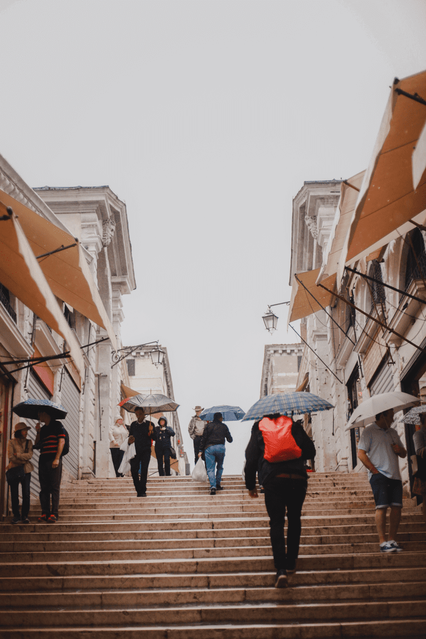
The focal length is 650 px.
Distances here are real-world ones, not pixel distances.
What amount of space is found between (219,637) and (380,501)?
267 centimetres

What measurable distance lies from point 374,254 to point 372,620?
23.3 ft

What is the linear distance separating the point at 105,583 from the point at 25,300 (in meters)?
3.62

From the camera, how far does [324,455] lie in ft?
68.8

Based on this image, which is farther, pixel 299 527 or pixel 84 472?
pixel 84 472

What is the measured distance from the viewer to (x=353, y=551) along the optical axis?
23.2 feet

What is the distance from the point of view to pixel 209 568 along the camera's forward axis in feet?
21.6

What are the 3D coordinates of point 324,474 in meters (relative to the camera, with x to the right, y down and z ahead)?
(2.38, 3.32, 13.89)

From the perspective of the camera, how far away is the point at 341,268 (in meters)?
6.58

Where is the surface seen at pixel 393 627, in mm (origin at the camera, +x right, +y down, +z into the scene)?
(1403, 2399, 5070)

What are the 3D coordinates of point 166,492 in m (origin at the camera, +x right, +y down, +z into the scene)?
(-0.84, 3.18, 11.95)

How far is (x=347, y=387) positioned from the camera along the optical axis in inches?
743

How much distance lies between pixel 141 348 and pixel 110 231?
2423 cm

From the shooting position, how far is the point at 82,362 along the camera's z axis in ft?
26.6

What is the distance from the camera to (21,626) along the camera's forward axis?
5449mm

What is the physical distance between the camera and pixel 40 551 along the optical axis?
762cm

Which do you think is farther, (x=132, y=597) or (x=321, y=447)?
(x=321, y=447)

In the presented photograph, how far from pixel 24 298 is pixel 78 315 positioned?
11.3 m

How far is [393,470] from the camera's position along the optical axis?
7129 millimetres

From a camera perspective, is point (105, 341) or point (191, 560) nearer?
point (191, 560)

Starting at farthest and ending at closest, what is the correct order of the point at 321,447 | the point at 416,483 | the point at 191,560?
the point at 321,447, the point at 416,483, the point at 191,560

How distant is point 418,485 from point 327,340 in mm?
14104

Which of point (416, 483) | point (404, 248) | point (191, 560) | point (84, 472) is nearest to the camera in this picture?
point (191, 560)
